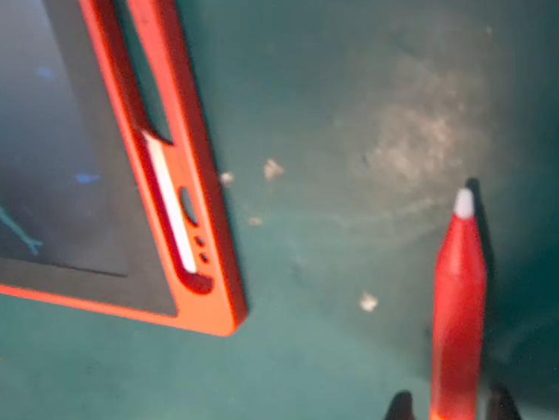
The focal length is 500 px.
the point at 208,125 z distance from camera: 0.106 m
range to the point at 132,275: 0.137 m
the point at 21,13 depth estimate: 0.115 m
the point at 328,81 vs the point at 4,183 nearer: the point at 328,81
